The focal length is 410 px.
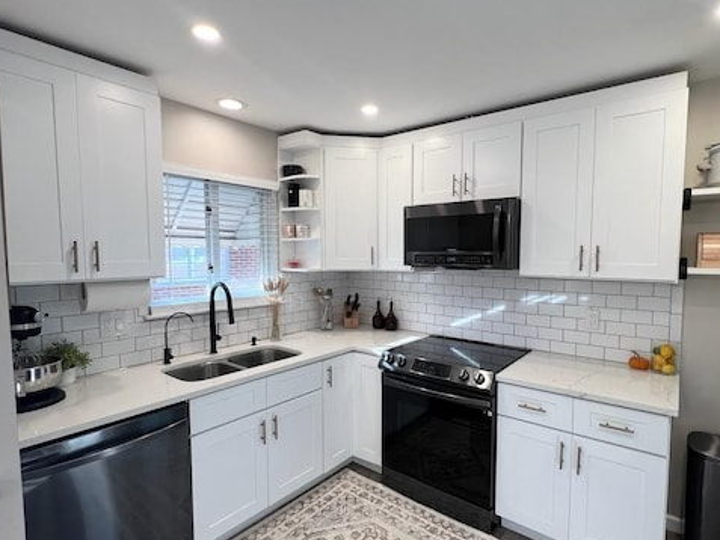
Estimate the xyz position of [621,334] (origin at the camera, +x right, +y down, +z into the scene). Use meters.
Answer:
(1.58, 0.39, 2.31)

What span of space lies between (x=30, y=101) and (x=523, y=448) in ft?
9.28

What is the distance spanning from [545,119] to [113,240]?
2407 millimetres

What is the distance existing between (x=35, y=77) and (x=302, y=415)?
6.99 feet

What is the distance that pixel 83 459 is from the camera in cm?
170

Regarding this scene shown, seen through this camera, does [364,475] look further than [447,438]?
Yes

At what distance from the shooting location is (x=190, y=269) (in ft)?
9.19

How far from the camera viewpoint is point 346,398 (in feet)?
9.56

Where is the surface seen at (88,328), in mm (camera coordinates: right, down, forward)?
(-1422, 312, 2286)

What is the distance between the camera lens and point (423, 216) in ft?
9.01

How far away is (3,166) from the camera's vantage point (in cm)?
181

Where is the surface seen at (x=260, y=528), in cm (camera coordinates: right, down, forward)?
(-56, 149, 235)

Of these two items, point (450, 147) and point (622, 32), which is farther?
point (450, 147)

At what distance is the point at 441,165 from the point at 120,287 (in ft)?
6.71

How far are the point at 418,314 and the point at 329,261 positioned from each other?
85 cm

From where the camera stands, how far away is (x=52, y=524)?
1.62 m

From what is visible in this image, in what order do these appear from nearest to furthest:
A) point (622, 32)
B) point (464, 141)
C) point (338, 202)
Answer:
point (622, 32)
point (464, 141)
point (338, 202)

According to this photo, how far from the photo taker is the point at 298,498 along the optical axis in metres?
2.62

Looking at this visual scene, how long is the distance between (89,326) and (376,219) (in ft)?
6.27

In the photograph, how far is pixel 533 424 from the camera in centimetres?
206

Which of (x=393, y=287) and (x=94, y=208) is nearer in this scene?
(x=94, y=208)

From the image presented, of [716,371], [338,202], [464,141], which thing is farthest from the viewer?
[338,202]

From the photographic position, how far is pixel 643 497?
1737 mm
